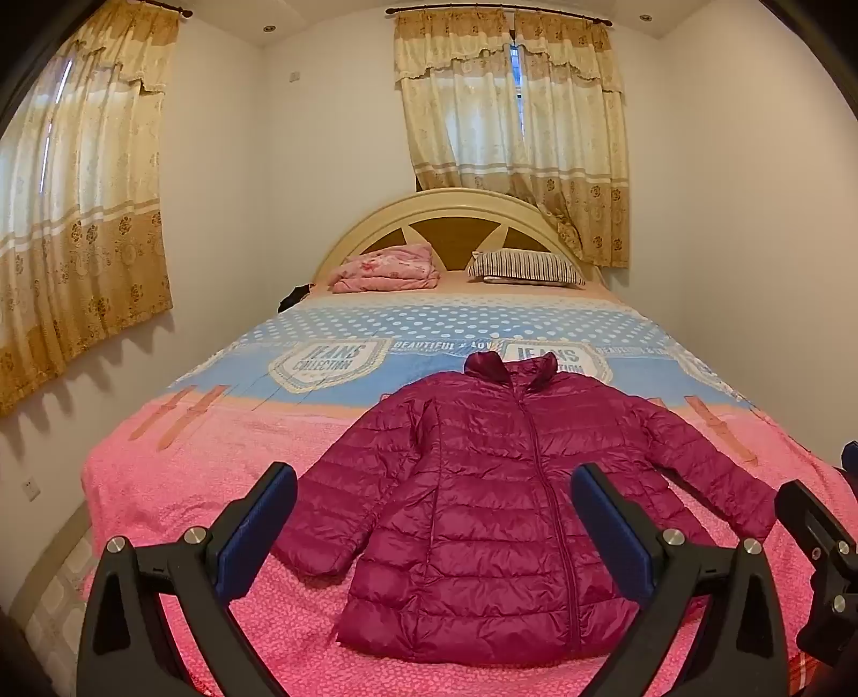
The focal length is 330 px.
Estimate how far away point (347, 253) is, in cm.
192.8
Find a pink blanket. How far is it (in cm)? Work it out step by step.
Position in the image: (403, 267)
Endpoints: (332, 273), (433, 265)
Apparent span = √((433 − 332)² + (273 − 265)²) = 101 px
True span ≈ 51.7 cm
Depth = focal length × true span ÷ apparent span = 330 × 51.7 ÷ 101 = 168.9 cm
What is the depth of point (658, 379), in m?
0.67
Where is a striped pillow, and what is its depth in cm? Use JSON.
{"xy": [504, 265], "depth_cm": 160.9}
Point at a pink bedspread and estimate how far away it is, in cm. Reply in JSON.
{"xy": [221, 449], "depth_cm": 48.1}
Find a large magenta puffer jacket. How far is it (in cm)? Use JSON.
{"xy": [481, 564], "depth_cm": 29.0}
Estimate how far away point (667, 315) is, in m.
1.84
